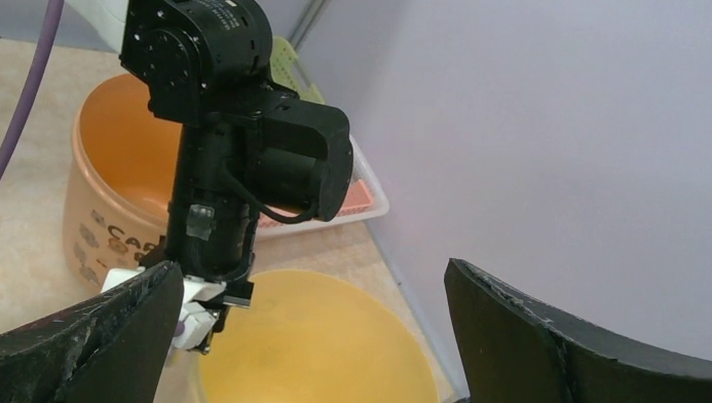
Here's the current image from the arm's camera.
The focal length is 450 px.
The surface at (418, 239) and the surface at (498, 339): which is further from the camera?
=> The surface at (418, 239).
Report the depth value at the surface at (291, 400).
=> 55.4 centimetres.
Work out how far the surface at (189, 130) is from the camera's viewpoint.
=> 28.5 centimetres.
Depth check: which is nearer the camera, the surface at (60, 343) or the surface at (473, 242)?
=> The surface at (60, 343).
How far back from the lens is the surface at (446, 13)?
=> 84.4 centimetres.
